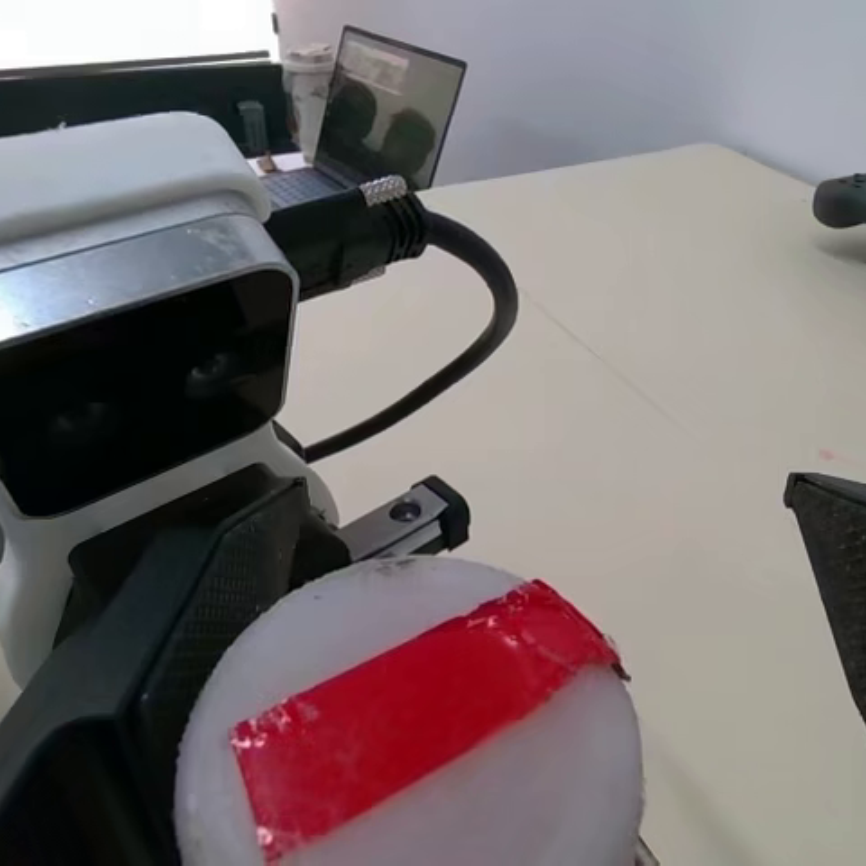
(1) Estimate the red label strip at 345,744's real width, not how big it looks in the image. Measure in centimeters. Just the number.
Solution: 1.1
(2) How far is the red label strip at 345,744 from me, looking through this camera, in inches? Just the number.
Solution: 2.3
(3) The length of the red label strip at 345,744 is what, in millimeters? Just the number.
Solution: 33
